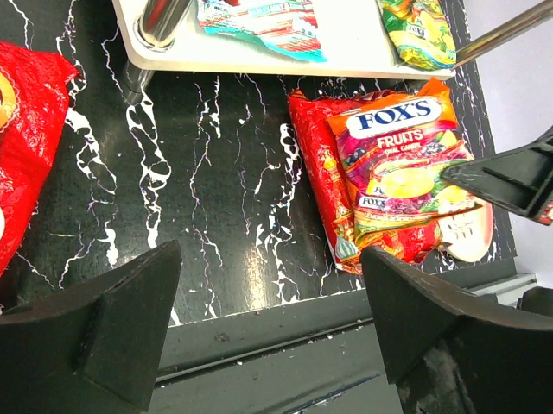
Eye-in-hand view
Q1. Along the gripper's axis, how far is the glossy red candy bag seen at [35, 78] ahead of the jaws (cm)? Format: JSON
A1. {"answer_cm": 12.4}

Q2. If you want to line up with the glossy red candy bag seen at [35, 78], is it a left or a right move? Format: JSON
A2. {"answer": "left"}

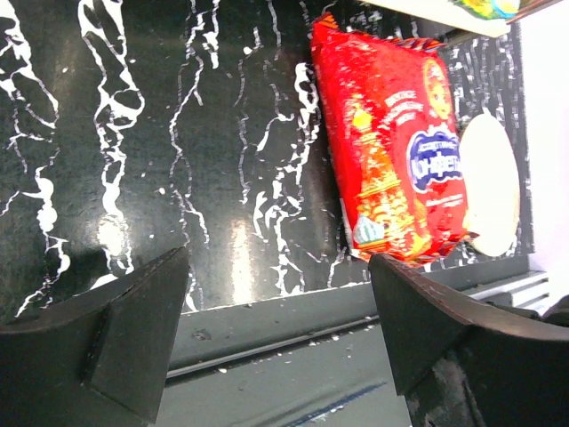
Q3. Along the gripper's axis, how far is the glossy red candy bag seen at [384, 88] ahead of the jaws (cm)? Format: JSON
A3. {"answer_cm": 19.7}

Q4. If you want to line up with the glossy red candy bag, is it a left or a right move? Format: JSON
A4. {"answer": "right"}

